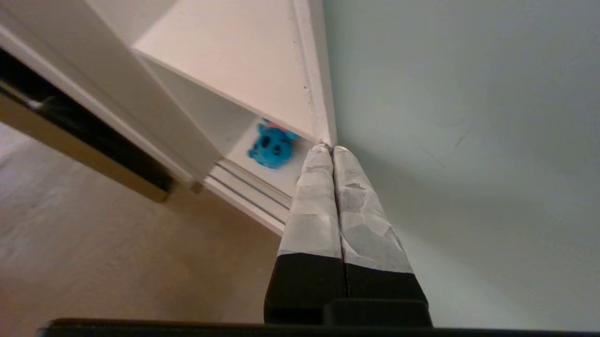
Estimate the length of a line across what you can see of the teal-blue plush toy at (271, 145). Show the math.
Actual size ~ 11.7 cm
Edge pixels: (256, 139), (292, 153)
Apparent size = sqrt((292 - 256)**2 + (153 - 139)**2) = 39 px
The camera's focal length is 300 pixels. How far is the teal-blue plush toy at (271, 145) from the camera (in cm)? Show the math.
Distance from the camera = focal length * actual size / apparent size = 300 * 11.7 / 39 = 90.0 cm
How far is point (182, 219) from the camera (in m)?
1.007
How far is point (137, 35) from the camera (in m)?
0.557
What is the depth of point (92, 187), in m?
1.112
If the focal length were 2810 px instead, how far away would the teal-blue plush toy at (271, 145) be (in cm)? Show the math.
Distance from the camera = focal length * actual size / apparent size = 2810 * 11.7 / 39 = 843.0 cm
